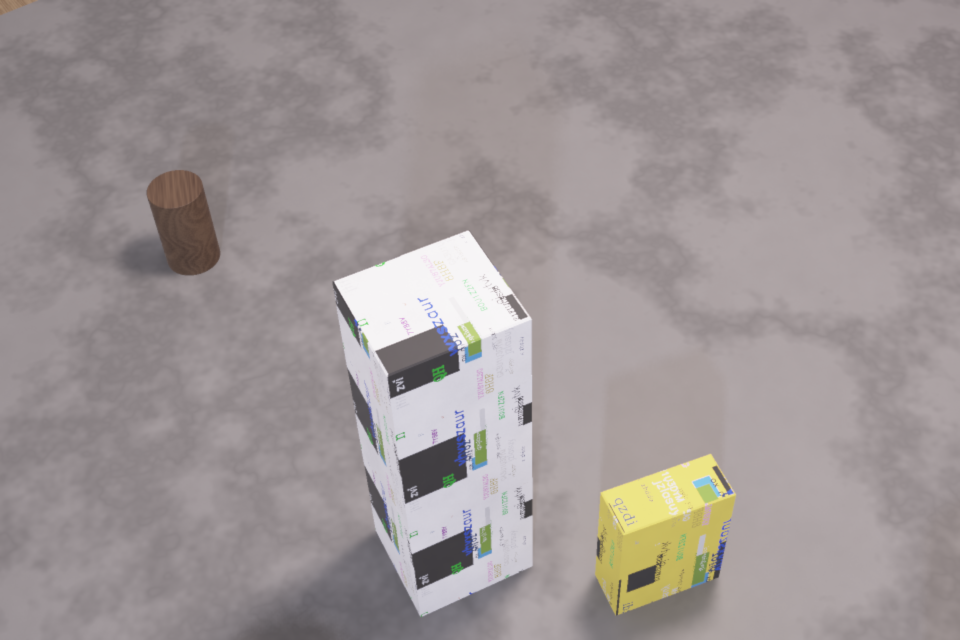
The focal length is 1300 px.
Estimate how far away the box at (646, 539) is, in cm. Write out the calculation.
Physical span ≈ 8.4 cm
Endpoints: (596, 558), (732, 508)
Span in the image = √((732 - 596)² + (558 - 508)²) = 145 px
Distance from the camera = focal length · physical span / span in the image = 1300 · 8.4 / 145 = 75.3 cm
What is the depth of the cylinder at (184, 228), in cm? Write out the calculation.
Physical span ≈ 7.7 cm
Endpoints: (169, 171), (197, 274)
Span in the image = √((197 - 169)² + (274 - 171)²) = 107 px
Distance from the camera = focal length · physical span / span in the image = 1300 · 7.7 / 107 = 93.6 cm
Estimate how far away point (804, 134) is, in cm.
101.4
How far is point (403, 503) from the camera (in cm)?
66.4
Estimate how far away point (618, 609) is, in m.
0.743
